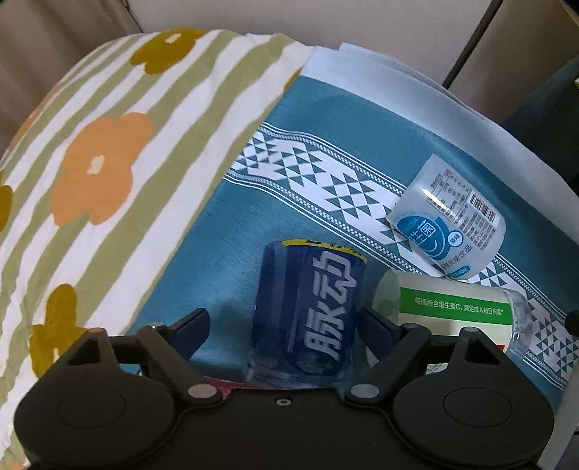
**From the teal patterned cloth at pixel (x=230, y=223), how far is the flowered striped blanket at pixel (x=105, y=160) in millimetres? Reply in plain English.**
I get 437 millimeters.

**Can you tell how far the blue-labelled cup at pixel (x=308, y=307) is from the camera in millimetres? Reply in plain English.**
Roughly 116 millimeters.

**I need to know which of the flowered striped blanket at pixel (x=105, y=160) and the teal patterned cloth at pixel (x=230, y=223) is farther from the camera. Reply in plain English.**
The flowered striped blanket is more distant.

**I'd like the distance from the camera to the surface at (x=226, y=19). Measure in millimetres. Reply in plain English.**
I'd estimate 659 millimeters.

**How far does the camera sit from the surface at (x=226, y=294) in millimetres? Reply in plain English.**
Roughly 182 millimeters from the viewpoint.

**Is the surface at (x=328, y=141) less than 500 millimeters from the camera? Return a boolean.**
True

